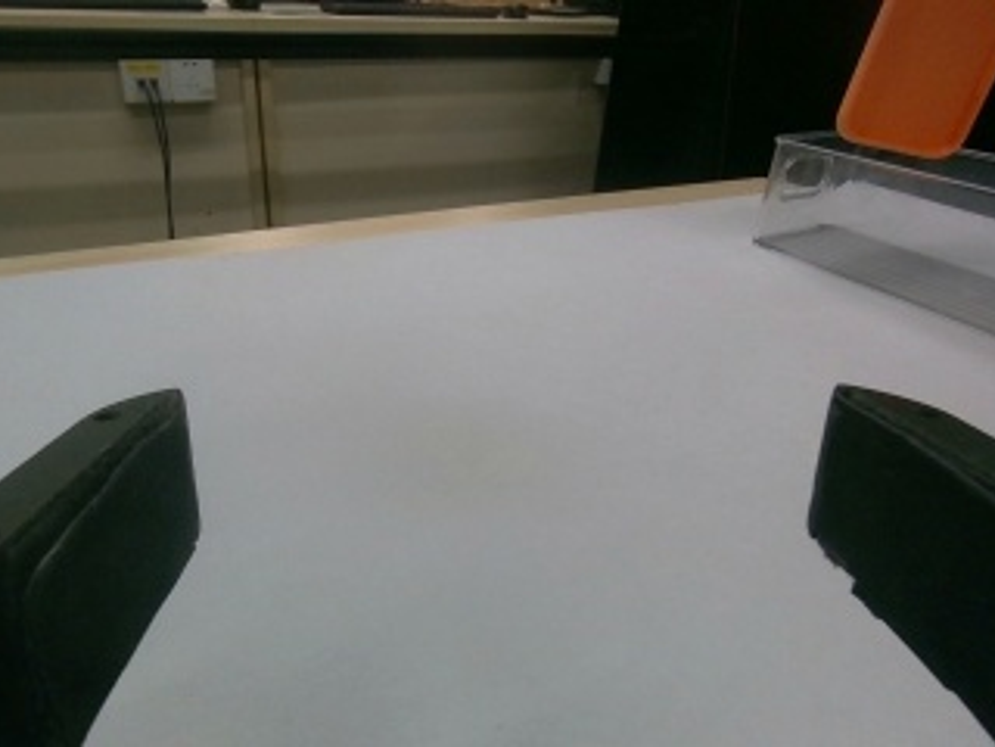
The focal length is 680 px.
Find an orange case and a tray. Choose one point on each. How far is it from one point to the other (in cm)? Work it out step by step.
Orange case: pixel (934, 70), depth ~ 39.2 cm
Tray: pixel (943, 234), depth ~ 37.5 cm
Gap across the image ~ 10.0 cm
Depth gap = 39.2 - 37.5 = 1.7 cm
Total distance = sqrt(gap across the image**2 + depth gap**2) = sqrt(10.0**2 + 1.7**2) = 10.1 cm
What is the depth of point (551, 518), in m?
0.23
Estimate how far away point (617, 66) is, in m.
1.40
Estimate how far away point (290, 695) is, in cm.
17.1
